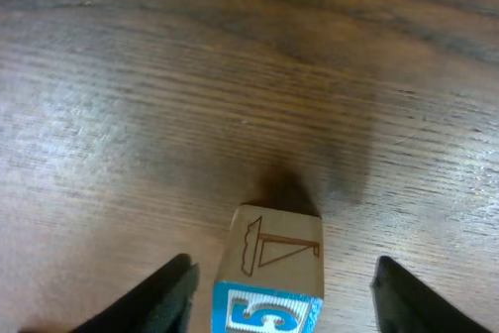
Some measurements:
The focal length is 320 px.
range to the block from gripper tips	11 mm
